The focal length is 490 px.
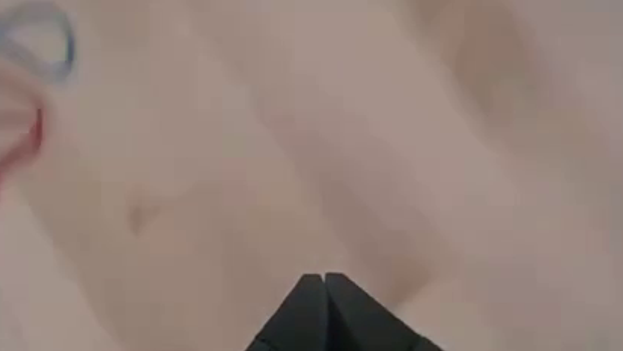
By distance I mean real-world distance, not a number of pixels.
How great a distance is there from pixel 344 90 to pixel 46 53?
173mm

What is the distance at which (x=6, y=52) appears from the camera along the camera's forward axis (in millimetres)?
278

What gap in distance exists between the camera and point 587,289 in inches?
10.44

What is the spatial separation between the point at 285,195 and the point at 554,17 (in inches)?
6.61

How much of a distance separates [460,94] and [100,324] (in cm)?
23.8

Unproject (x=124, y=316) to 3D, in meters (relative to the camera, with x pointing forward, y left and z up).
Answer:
(0.271, 0.108, -0.081)

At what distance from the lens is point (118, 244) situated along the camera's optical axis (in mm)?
272

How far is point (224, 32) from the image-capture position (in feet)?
0.903

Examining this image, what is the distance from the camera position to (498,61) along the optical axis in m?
0.271

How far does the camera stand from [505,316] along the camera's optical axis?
10.46 inches

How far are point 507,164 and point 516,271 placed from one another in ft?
0.187

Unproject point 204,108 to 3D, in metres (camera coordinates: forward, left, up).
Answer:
(0.274, 0.060, 0.037)

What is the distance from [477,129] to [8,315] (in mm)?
288

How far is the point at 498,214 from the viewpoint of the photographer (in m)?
0.268

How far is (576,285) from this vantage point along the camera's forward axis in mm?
265

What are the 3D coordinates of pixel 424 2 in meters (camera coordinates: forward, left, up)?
(0.273, -0.059, 0.091)

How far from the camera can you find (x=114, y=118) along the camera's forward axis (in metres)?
0.275

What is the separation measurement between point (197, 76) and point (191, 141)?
0.036 m
